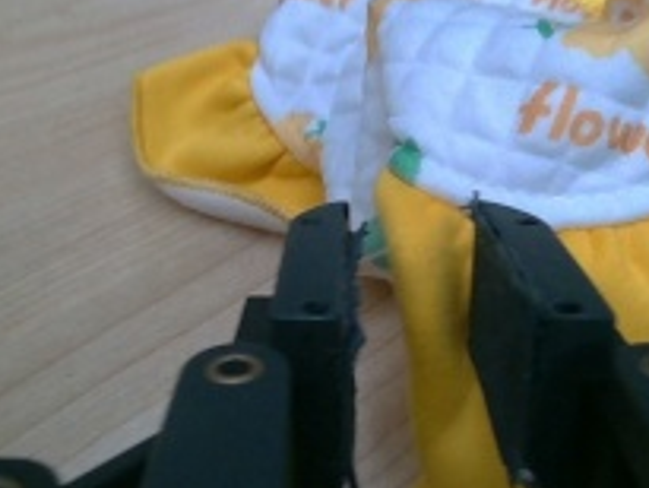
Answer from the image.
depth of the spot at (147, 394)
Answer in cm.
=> 15.1 centimetres
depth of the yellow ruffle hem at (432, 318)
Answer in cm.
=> 10.7 centimetres
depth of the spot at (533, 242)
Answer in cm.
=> 9.0 centimetres
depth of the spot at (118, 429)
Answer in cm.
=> 14.7 centimetres
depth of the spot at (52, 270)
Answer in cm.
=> 16.6 centimetres
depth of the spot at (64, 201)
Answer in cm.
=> 17.6 centimetres
